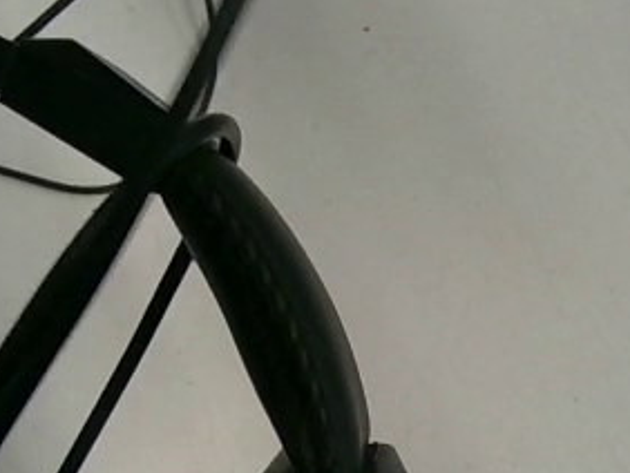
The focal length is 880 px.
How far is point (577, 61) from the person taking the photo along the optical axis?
0.499 meters

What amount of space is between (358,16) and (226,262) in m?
0.376

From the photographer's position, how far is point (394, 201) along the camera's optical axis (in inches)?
17.30

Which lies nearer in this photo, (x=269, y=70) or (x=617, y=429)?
(x=617, y=429)

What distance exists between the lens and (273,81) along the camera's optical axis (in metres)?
0.451

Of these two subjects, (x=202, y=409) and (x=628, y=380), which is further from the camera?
(x=628, y=380)

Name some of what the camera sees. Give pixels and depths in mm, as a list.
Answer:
- headband (262, 257): 121 mm

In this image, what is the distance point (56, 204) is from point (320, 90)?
0.141m

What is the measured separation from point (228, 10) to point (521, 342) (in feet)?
0.725

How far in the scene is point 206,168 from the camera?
0.407 ft

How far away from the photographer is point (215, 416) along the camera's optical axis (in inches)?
14.93

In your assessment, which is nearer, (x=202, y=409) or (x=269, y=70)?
(x=202, y=409)

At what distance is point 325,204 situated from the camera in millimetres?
431

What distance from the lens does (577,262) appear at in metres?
0.449

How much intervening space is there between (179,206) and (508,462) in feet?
1.034

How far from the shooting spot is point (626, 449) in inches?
16.29

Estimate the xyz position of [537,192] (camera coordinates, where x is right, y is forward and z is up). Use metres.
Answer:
(0.117, 0.460, 0.022)

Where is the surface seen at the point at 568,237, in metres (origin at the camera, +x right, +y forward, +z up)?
(0.132, 0.453, -0.001)
